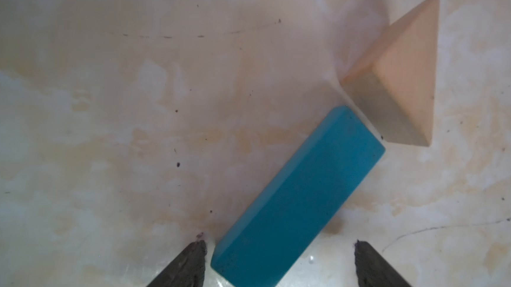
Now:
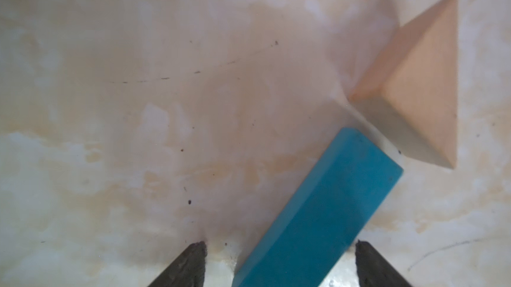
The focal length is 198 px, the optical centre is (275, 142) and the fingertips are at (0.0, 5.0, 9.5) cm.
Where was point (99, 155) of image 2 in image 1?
[87, 105]
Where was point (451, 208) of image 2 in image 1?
[423, 195]
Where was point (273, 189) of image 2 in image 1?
[263, 160]
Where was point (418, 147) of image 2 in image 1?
[399, 127]
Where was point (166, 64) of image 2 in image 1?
[170, 24]
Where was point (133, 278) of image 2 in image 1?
[107, 241]
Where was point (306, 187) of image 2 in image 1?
[295, 158]
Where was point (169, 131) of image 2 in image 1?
[166, 91]
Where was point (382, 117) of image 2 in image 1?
[370, 97]
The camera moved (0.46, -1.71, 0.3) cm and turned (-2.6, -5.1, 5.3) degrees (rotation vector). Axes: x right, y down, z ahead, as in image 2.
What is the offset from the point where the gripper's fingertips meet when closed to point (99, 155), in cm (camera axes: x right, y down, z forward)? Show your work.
Match in image 1: (87, 105)
Lens distortion: small, but non-square pixels can throw off triangulation
Depth by eye ≈ 8.8 cm
Right of the camera = (x − centre x) × depth / focal length = (99 − 275) × 8.8 / 198 = -7.8 cm
Down from the camera = (y − centre y) × depth / focal length = (155 − 142) × 8.8 / 198 = 0.6 cm
From the fingertips = (right, down, depth) − fingertips = (-7.8, 0.6, 8.8) − (0.0, 5.0, 9.5) = (-7.8, -4.4, -0.7) cm
Between the fingers? no
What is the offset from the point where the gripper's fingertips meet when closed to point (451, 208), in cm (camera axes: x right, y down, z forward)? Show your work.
Match in image 1: (423, 195)
Lens distortion: small
With the camera's turn undone = (423, 195) rotated by (2.6, 5.1, -5.3) degrees = (455, 174)
Parallax in y = 174 − 208 = -34 px
Pixels from centre = 174 − 142 = 32 px
Depth = (focal length × move down − pixels from centre × move ahead) / parallax = (198 × (-1.71) − 32 × 0.3) / (-34) = (-338.58 − 9.6) / (-34) = -348.18 / (-34) = 10.2 cm
Right of the camera ≈ 9.1 cm
Down from the camera ≈ 3.2 cm
From the fingertips = (right, down, depth) − fingertips = (9.1, 3.2, 10.2) − (0.0, 5.0, 9.5) = (9.1, -1.8, 0.7) cm
Between the fingers? no
